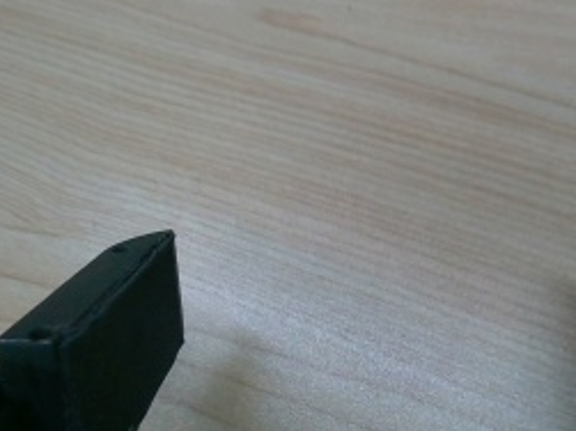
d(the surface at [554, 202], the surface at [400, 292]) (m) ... 0.043
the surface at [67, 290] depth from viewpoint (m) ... 0.074
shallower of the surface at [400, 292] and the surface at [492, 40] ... surface at [400, 292]
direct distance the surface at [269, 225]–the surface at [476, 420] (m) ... 0.065
